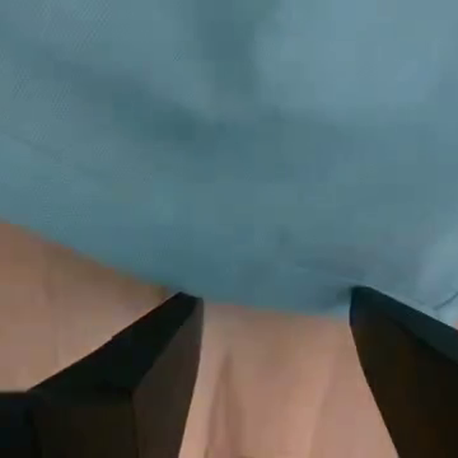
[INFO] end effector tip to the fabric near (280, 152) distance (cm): 4.0
